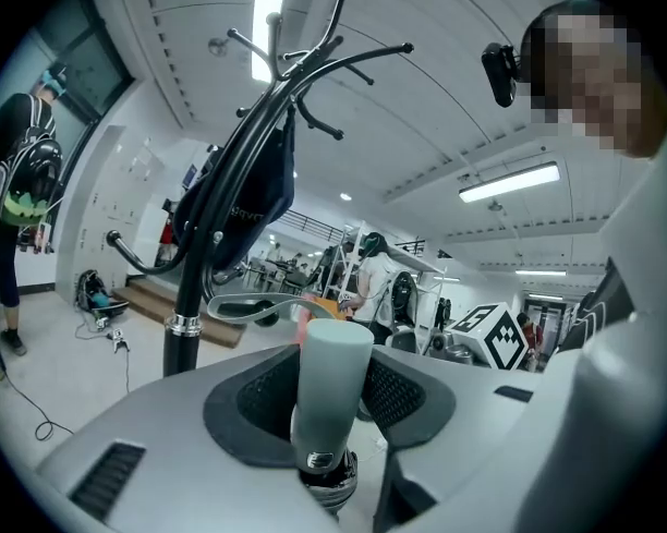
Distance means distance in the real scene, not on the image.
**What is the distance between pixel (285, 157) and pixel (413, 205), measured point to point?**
Around 124.7 inches.

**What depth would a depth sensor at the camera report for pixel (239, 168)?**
6.9 inches.

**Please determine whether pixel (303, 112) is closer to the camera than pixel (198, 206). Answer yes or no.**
no

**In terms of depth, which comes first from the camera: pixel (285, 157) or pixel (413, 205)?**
Should be pixel (285, 157).

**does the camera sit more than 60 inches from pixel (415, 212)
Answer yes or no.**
yes

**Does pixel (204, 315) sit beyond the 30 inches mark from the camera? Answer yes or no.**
yes

